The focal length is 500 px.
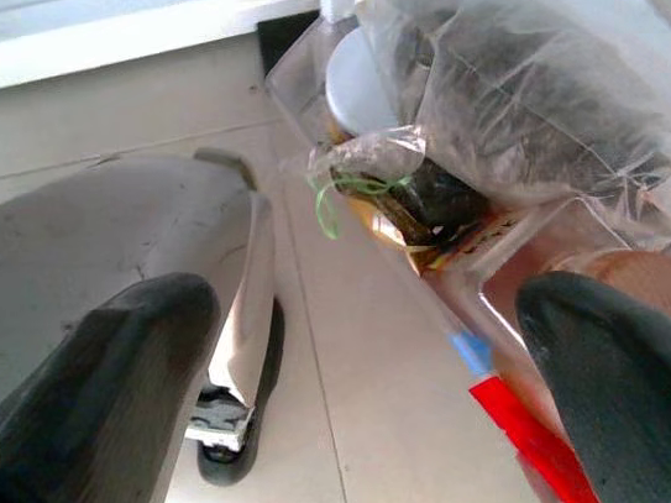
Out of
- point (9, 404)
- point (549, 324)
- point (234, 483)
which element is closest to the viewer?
point (9, 404)

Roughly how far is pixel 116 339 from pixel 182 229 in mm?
107

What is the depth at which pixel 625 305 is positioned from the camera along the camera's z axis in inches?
2.95

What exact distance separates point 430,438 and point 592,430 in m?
0.458

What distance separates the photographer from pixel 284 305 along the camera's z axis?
0.524 metres

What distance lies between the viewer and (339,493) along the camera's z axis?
508mm

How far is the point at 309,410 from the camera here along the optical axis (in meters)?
0.514

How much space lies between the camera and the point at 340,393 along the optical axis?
51.3cm

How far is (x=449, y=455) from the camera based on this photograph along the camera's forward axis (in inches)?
19.73

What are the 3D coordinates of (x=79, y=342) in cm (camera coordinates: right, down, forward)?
(-3.4, 1.2, 6.6)

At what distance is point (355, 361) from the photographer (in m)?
0.514

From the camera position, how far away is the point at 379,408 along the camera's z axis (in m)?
0.509

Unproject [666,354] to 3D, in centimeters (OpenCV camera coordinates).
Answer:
(4.4, 1.4, 6.5)

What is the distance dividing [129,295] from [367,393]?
18.07 inches

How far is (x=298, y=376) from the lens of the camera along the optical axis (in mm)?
518

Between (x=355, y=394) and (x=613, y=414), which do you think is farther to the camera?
(x=355, y=394)

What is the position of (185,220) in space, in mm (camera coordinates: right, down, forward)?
(-52, -11, 175)

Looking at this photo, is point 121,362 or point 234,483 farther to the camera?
point 234,483

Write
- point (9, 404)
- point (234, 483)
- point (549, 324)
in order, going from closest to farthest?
point (9, 404), point (549, 324), point (234, 483)

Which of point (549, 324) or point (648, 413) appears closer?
point (648, 413)

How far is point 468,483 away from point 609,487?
18.83 inches

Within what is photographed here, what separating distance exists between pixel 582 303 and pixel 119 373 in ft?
0.230

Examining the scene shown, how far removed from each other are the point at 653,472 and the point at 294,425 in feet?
1.579
